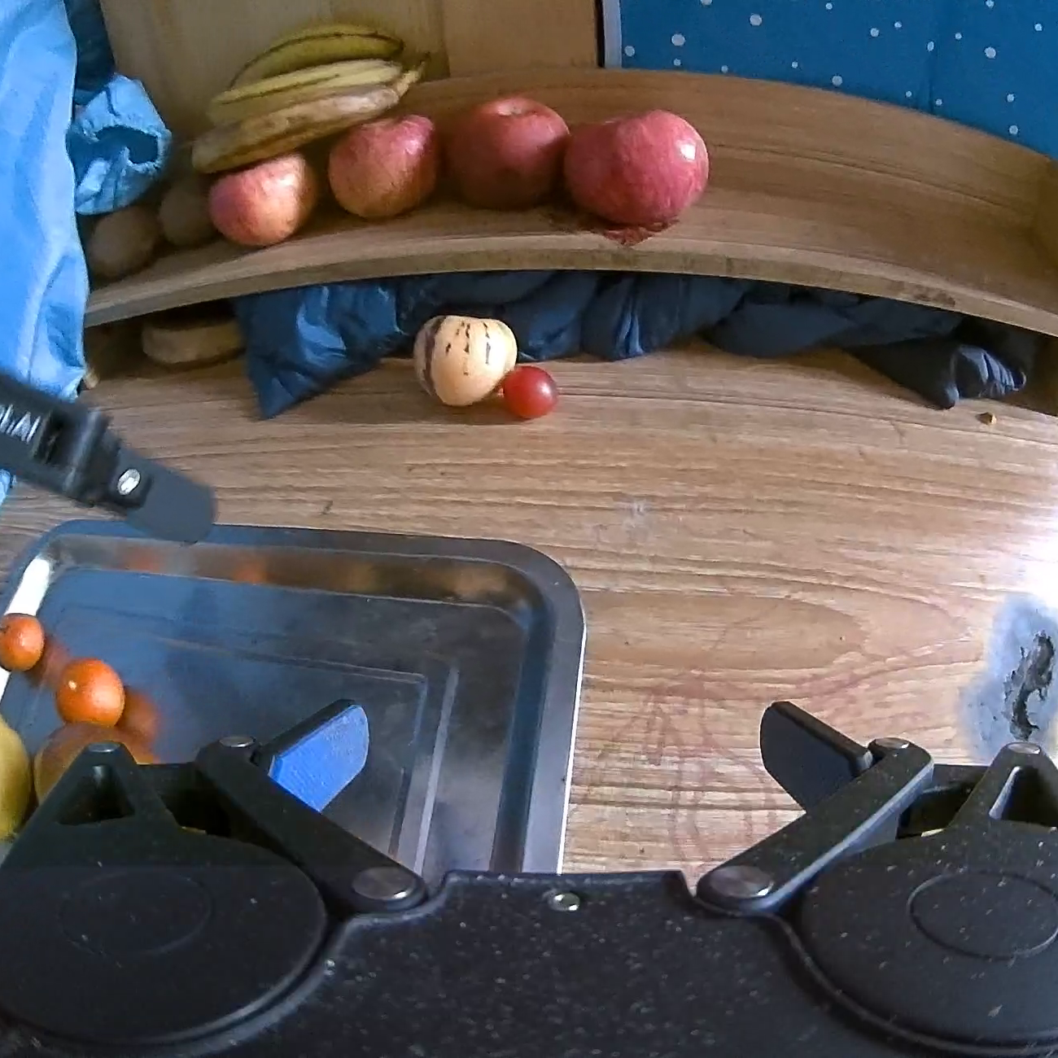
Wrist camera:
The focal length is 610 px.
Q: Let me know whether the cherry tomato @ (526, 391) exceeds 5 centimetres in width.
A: no
